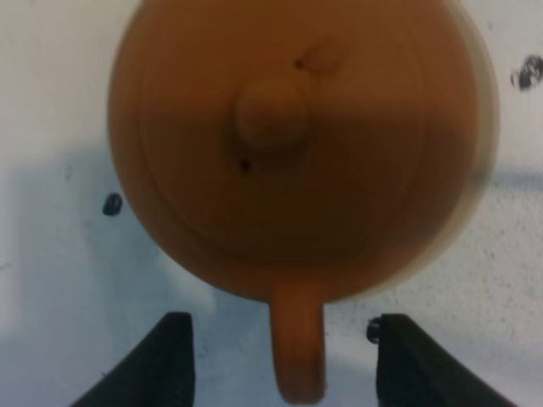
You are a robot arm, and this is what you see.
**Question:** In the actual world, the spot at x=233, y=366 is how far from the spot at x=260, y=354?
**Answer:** 1.1 cm

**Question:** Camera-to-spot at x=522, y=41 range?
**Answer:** 15.2 cm

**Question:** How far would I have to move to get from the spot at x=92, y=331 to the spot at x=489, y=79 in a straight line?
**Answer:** 15.6 cm

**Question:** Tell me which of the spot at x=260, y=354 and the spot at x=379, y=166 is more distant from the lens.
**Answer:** The spot at x=260, y=354

